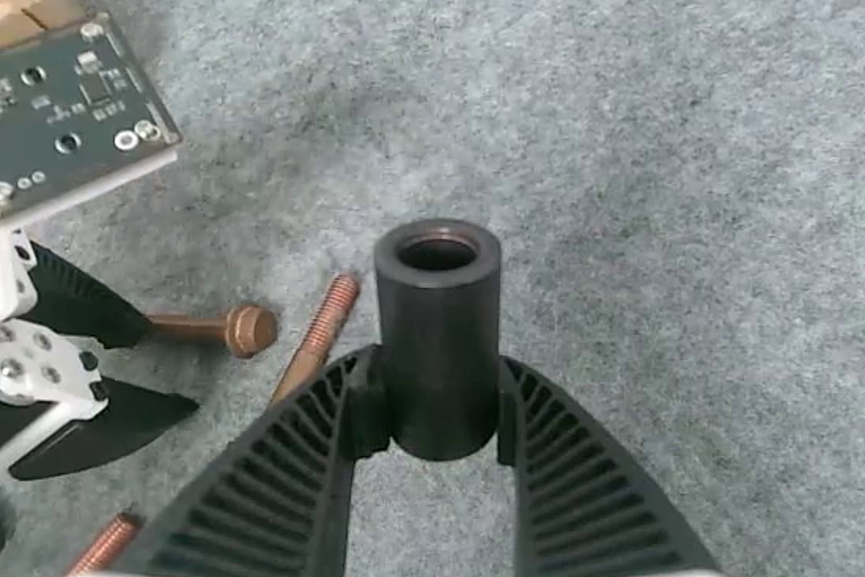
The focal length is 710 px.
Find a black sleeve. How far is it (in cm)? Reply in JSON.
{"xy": [438, 310], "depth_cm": 10.8}
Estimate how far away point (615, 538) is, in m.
0.086
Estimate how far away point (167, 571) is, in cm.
7.8
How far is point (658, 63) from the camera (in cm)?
26.0
